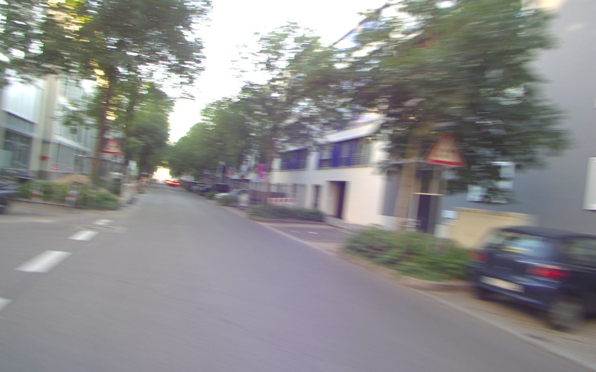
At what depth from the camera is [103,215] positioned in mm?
13313

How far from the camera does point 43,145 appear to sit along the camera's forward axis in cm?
2855

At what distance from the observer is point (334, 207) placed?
2639 cm

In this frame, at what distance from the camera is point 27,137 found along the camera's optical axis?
76.7ft

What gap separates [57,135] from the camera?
99.2 feet

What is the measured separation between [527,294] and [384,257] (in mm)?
3182

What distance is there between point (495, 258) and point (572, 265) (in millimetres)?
1061

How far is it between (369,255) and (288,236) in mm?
6085

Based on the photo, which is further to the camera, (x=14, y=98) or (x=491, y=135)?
(x=14, y=98)

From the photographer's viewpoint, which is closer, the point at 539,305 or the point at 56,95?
the point at 539,305

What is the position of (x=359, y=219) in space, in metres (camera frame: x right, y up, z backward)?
(3.77, -2.01, -21.39)

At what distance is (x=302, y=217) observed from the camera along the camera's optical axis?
800 inches

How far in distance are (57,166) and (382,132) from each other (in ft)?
108

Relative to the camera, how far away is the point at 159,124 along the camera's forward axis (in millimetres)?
39049

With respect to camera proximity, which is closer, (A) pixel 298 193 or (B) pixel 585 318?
(B) pixel 585 318

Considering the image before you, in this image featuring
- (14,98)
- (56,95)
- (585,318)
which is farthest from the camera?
(56,95)

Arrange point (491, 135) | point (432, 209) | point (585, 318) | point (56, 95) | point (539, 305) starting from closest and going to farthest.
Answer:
point (539, 305) < point (585, 318) < point (491, 135) < point (432, 209) < point (56, 95)

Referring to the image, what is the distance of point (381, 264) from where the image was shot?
834cm

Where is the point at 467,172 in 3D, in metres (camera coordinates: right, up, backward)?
(4.25, 0.32, -8.79)

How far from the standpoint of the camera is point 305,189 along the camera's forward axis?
97.4 feet

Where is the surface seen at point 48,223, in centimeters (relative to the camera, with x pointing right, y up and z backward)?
(-721, -104, -993)

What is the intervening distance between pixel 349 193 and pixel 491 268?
16.7 metres

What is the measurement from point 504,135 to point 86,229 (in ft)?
36.1
